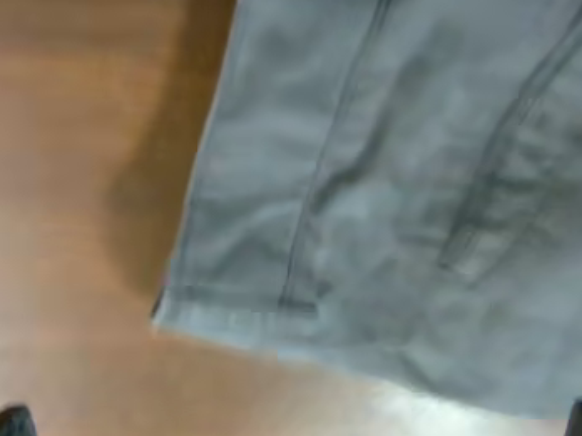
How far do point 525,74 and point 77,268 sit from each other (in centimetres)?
16.2

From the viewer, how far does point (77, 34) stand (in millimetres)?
153

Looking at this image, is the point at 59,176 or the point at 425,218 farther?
the point at 425,218

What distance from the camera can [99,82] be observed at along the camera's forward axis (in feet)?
0.521

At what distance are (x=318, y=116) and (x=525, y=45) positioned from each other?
71mm

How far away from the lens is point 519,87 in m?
0.180

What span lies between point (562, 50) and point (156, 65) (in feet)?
0.425

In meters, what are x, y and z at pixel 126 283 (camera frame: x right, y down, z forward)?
(-0.056, 0.023, 0.188)

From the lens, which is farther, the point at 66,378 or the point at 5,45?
the point at 66,378

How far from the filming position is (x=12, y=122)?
16.0cm

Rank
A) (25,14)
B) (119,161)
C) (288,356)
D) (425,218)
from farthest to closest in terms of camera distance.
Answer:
(288,356) > (425,218) > (119,161) > (25,14)

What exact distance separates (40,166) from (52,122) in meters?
0.014

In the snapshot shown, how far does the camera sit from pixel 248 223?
183mm

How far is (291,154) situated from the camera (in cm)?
17.7

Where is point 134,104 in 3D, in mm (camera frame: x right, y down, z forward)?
(-46, -33, 163)

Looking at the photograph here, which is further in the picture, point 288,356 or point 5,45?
point 288,356

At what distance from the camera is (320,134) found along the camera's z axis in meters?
0.176

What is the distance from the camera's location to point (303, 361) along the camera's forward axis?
0.215 m

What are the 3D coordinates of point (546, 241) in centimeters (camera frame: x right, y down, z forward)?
(9.7, 0.9, 20.3)

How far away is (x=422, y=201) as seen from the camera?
190mm

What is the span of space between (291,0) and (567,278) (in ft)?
0.492

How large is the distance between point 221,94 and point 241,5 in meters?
0.026

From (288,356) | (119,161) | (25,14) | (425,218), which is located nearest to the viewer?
(25,14)
